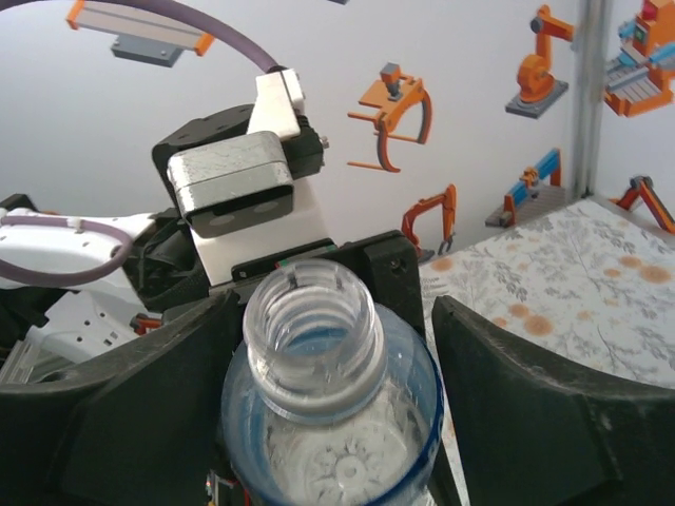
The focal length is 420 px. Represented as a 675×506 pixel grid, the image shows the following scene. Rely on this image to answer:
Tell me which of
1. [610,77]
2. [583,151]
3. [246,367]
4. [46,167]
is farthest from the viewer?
[583,151]

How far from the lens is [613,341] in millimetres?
570

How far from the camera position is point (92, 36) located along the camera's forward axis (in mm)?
543

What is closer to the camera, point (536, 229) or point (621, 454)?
point (621, 454)

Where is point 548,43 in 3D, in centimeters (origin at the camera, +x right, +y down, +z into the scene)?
(36.0, -35.7, 70.6)

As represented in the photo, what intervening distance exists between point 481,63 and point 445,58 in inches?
2.70

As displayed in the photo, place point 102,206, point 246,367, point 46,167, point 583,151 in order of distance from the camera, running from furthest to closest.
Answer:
point 583,151
point 102,206
point 46,167
point 246,367

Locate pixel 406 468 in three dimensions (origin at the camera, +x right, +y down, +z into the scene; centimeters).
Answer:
(1.6, 5.2, 9.9)

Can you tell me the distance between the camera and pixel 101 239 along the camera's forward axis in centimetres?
31.7

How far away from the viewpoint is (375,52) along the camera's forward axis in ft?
2.103

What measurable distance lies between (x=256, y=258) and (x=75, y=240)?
21.7cm

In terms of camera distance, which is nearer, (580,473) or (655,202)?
(580,473)

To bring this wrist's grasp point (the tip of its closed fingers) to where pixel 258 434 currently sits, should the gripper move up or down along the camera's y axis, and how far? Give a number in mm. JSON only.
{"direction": "down", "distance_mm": 27}

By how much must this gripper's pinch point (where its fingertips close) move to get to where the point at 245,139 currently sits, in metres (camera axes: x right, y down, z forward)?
(-0.033, -0.061, 0.005)

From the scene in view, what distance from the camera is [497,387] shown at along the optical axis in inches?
3.56

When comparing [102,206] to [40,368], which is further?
[40,368]

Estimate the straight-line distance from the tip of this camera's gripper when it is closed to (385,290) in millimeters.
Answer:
40

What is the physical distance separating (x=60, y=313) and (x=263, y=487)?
414mm

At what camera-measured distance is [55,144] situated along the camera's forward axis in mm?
599

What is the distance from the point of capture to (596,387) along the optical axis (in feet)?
0.220

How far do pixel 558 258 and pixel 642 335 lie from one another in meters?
0.190

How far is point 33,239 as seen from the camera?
33.2cm

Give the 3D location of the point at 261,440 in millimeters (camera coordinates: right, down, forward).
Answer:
(-20, 47, 103)

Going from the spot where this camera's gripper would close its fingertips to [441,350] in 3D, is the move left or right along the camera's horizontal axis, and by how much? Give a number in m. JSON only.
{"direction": "right", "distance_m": 0.036}

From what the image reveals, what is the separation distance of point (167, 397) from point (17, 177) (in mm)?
696

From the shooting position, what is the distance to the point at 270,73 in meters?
0.175

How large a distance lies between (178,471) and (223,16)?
2.016ft
